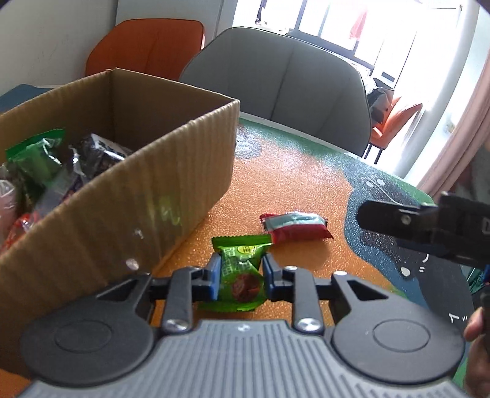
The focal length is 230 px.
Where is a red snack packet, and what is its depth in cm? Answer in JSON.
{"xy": [295, 228], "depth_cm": 19.3}
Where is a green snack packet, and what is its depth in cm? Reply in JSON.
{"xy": [242, 263], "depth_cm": 12.8}
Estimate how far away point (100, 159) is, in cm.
11.2
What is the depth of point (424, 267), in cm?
21.6
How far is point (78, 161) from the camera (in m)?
0.111
